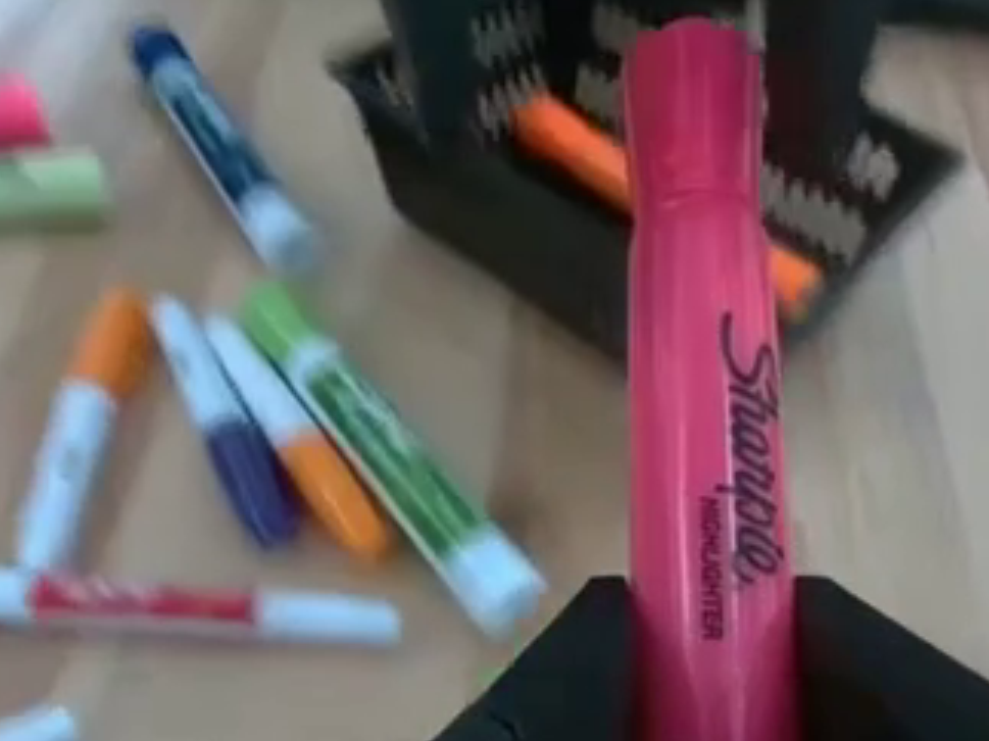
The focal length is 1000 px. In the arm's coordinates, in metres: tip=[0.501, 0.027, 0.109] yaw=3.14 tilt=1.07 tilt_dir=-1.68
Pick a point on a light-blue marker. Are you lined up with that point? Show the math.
Light-blue marker: at (283, 237)
Where the gripper would land if lowered straight down: (712, 611)
Offset right in the picture ≈ -0.090 m
Offset up in the picture ≈ 0.173 m
Picture right, in the arm's axes = (cos(yaw), sin(yaw)) = (cos(3.14), sin(3.14)) = (-1.000, 0.002)
Picture up, in the arm's axes = (-sin(yaw), cos(yaw)) = (-0.002, -1.000)
Move = offset right * picture right + offset up * picture up = -0.090 * (-1.000, 0.002) + 0.173 * (-0.002, -1.000) = (0.090, -0.173) m
Target = tip + move = (0.501, 0.027) + (0.090, -0.173) = (0.591, -0.146) m
Distance to move = sqrt(0.090^2 + (-0.173)^2) = 0.195 m
Lined up (within 0.02 m)? 0.195 >= 0.02, so no
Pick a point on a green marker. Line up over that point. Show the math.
Green marker: at (479, 561)
Where the gripper would land if lowered straight down: (712, 611)
Offset right in the picture ≈ -0.024 m
Offset up in the picture ≈ 0.069 m
Picture right, in the arm's axes = (cos(yaw), sin(yaw)) = (cos(3.14), sin(3.14)) = (-1.000, 0.002)
Picture up, in the arm's axes = (-sin(yaw), cos(yaw)) = (-0.002, -1.000)
Move = offset right * picture right + offset up * picture up = -0.024 * (-1.000, 0.002) + 0.069 * (-0.002, -1.000) = (0.024, -0.069) m
Target = tip + move = (0.501, 0.027) + (0.024, -0.069) = (0.525, -0.042) m
Distance to move = sqrt(0.024^2 + (-0.069)^2) = 0.073 m
Lined up before the move (within 0.02 m)? 0.073 >= 0.02, so no
